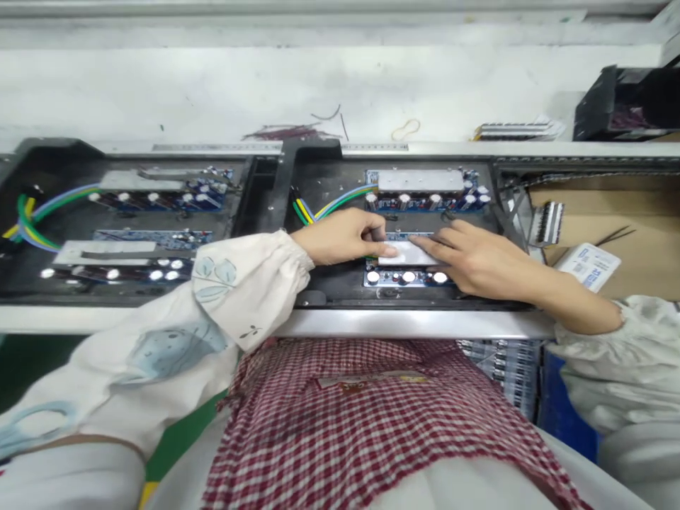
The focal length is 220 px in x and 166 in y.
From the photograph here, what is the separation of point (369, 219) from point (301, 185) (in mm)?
161

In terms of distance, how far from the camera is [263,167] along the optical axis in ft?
1.25

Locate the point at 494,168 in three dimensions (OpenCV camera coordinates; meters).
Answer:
(0.224, -0.165, 0.293)

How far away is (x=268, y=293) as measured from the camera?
0.641ft

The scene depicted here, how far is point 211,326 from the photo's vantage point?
0.19 metres

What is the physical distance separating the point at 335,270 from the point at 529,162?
37.0 centimetres

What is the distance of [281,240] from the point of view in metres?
0.20

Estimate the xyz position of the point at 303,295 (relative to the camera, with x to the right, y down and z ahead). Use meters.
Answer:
(-0.035, 0.053, 0.227)

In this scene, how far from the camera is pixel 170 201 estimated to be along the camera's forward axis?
13.39 inches

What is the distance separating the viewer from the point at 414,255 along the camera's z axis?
237mm

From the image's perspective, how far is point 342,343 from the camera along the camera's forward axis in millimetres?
309

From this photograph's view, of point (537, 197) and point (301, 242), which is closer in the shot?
point (301, 242)

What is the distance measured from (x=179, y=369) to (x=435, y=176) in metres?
0.36

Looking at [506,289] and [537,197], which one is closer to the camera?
[506,289]

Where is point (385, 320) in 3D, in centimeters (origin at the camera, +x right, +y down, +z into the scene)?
(6.6, 12.4, 31.1)

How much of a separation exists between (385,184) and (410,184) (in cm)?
3.2

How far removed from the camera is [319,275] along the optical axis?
0.919 ft

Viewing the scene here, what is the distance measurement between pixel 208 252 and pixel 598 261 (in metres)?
0.54

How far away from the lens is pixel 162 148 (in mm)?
385

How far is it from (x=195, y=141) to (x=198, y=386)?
19.18 inches
